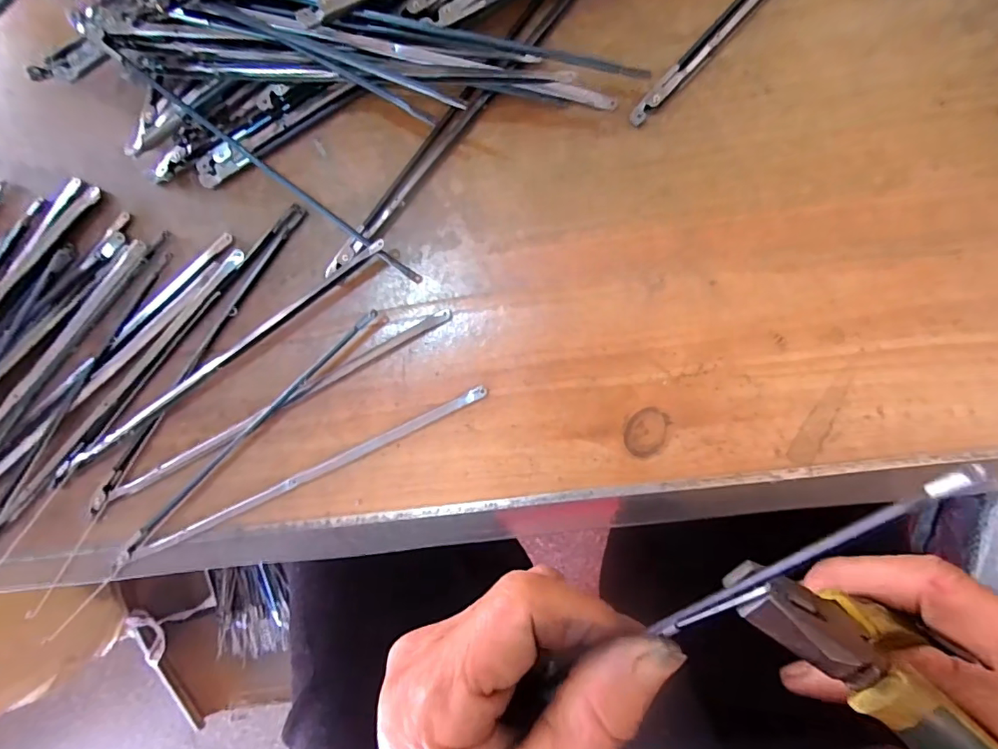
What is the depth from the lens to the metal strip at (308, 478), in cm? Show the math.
Edge pixels: (136, 558), (488, 390)
Actual size across the line of sight ≈ 17.1 cm
Size in the image = √((488 − 136)² + (558 − 390)²) = 390 px
Focal length ≈ 510 px
Distance from the camera = focal length × actual size / size in the image = 510 × 17.1 / 390 = 22.4 cm
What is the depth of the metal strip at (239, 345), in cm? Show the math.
Edge pixels: (56, 477), (383, 247)
Actual size across the line of sight ≈ 17.6 cm
Size in the image = √((383 − 56)² + (477 − 247)²) = 400 px
Distance from the camera = focal length × actual size / size in the image = 510 × 17.6 / 400 = 22.4 cm
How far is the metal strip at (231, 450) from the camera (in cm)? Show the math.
Edge pixels: (120, 558), (374, 310)
Actual size across the line of sight ≈ 15.6 cm
Size in the image = √((374 − 120)² + (558 − 310)²) = 355 px
Distance from the camera = focal length × actual size / size in the image = 510 × 15.6 / 355 = 22.4 cm
